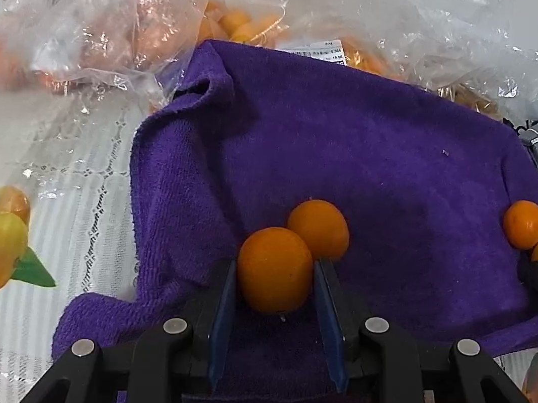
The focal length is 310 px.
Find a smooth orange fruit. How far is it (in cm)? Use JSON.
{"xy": [275, 262], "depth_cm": 11.2}
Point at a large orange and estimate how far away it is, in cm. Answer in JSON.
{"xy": [317, 221], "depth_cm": 14.1}
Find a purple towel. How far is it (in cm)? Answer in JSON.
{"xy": [260, 131], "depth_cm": 20.1}
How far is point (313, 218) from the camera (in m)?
0.141
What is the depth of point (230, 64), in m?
0.201
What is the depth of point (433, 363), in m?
0.063
